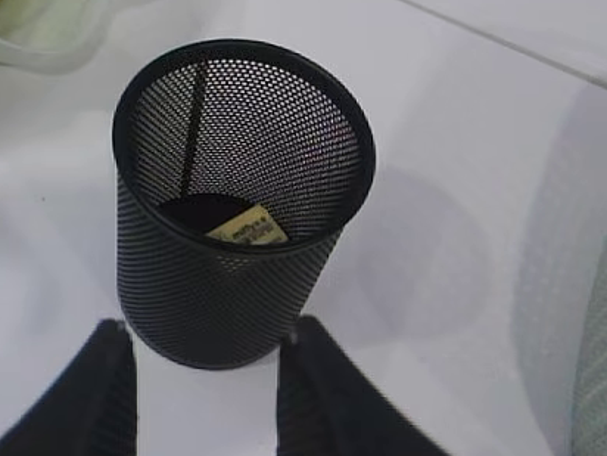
distance gripper fingertips→the pale yellow eraser located at (249, 229)?
Answer:
The Euclidean distance from the gripper fingertips to the pale yellow eraser located at (249, 229) is 18.6 cm.
